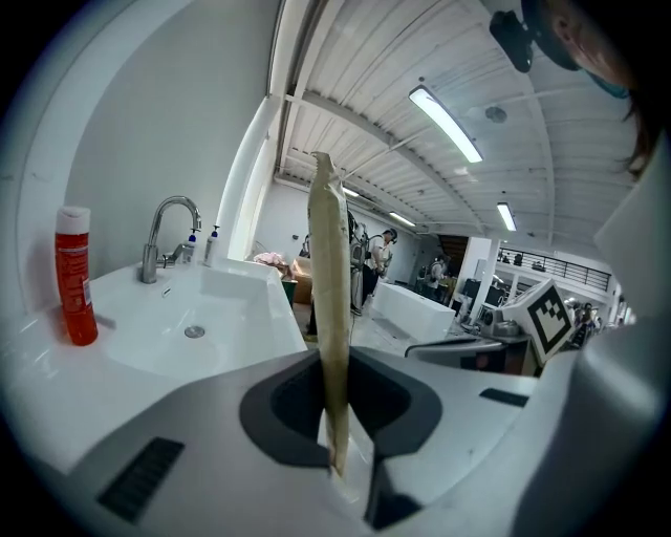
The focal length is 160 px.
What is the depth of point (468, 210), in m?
2.97
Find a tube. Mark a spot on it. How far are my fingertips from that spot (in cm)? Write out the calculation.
Where the fingertips would meet: pixel (344, 342), depth ≈ 11.0 cm
Tube: pixel (330, 284), depth ≈ 9.2 cm
Ahead = object depth - fingertip depth = 9.2 - 11.0 = -1.8 cm
Right of the fingertips ≈ -1.0 cm
Down from the fingertips ≈ -4.5 cm
Straight-line distance = √(ahead² + right² + down²) = √((-1.8)² + (-1.0)² + (-4.5)²) = 4.9 cm
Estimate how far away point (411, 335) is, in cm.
245.3
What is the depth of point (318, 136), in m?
2.39
